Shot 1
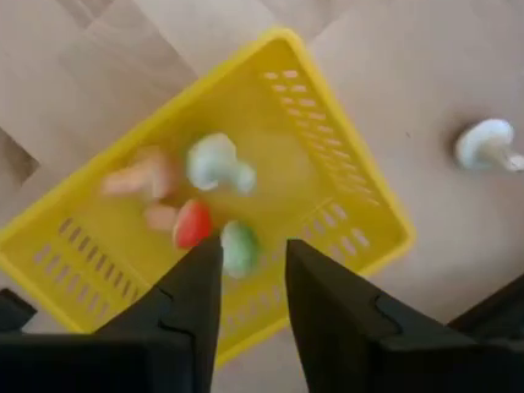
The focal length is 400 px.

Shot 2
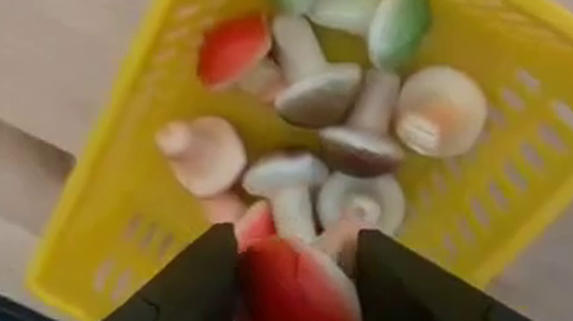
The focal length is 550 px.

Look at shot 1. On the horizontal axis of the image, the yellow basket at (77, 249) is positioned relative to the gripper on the left.
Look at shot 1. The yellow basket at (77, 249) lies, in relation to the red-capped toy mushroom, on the left side of it in the image.
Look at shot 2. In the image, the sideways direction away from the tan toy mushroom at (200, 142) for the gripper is right.
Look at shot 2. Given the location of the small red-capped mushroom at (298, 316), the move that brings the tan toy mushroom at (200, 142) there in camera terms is 0.024 m to the right, 0.030 m down and 0.093 m back.
